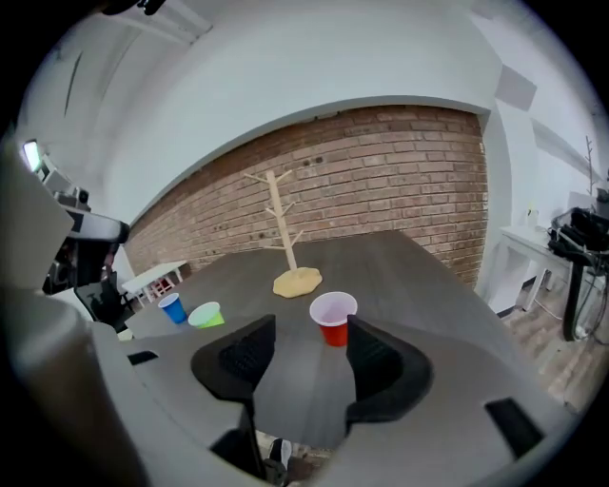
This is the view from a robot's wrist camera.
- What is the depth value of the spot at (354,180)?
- Depth: 28.0 in.
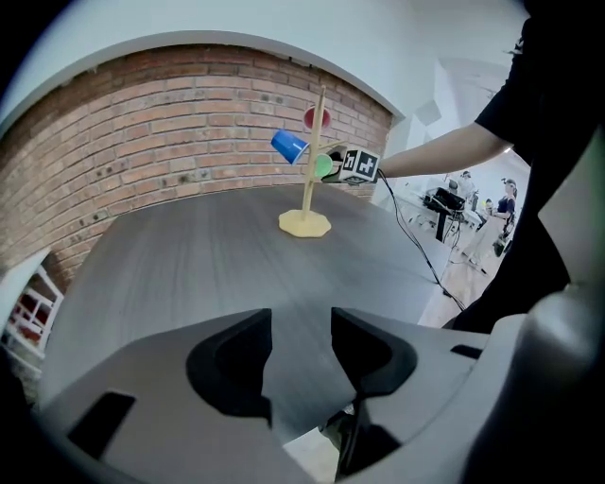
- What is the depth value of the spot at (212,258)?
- Depth: 11.0 in.
